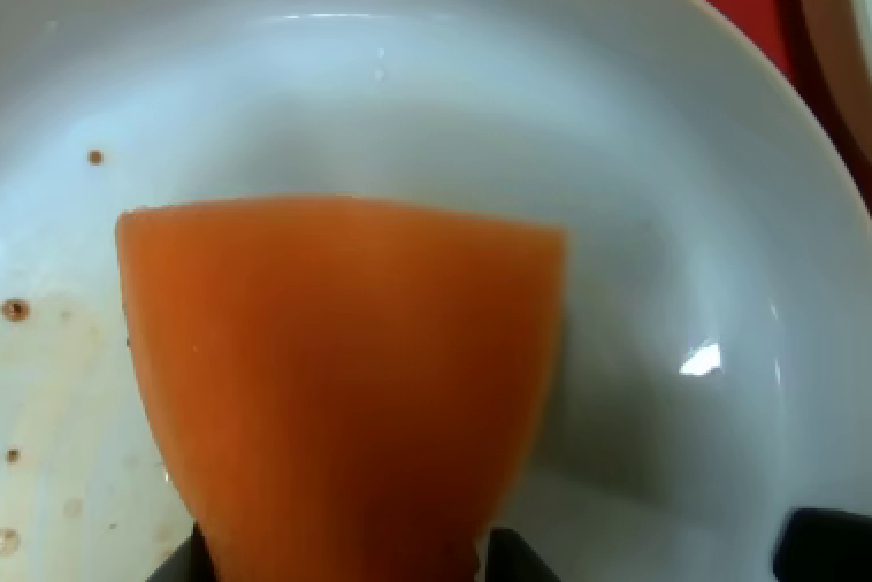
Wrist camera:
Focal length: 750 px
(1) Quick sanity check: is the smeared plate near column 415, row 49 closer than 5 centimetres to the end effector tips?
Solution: no
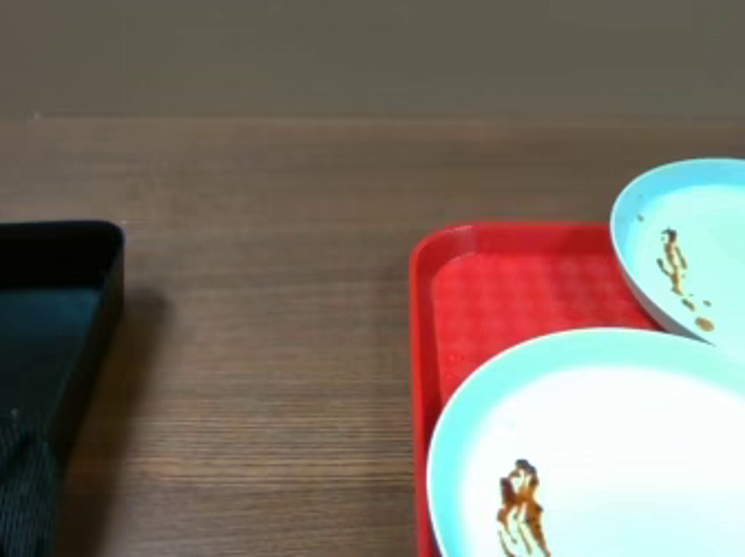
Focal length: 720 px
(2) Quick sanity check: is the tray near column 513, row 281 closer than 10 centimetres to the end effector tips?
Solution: no
